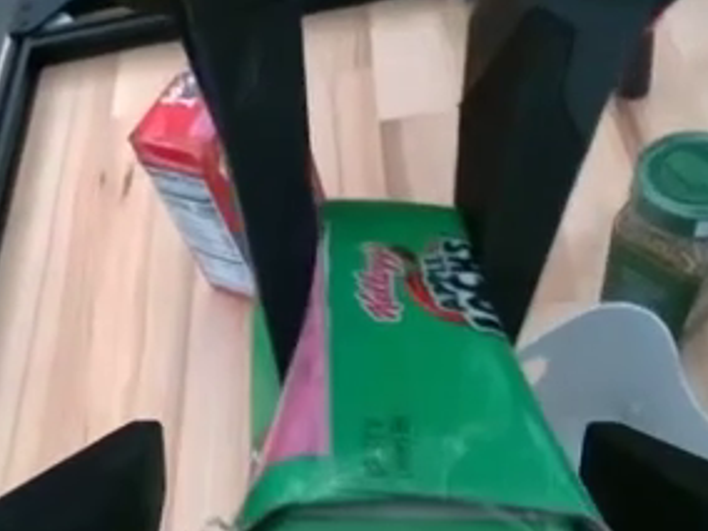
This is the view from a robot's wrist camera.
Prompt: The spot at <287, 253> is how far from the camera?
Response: About 108 millimeters from the camera.

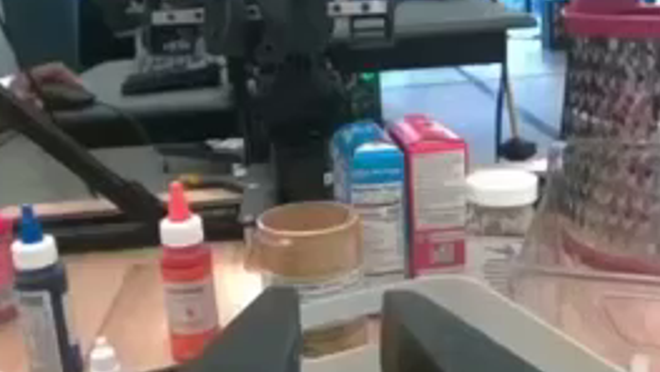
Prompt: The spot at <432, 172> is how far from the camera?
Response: About 561 millimeters from the camera.

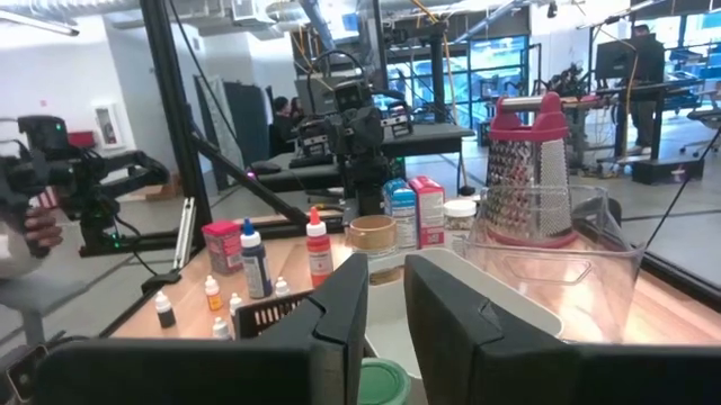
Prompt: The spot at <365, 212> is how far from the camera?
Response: About 763 millimeters from the camera.

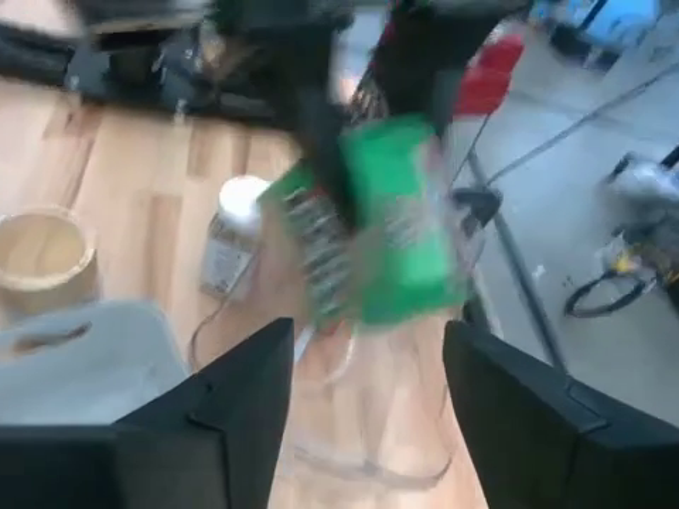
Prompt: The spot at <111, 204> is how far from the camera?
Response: About 424 millimeters from the camera.

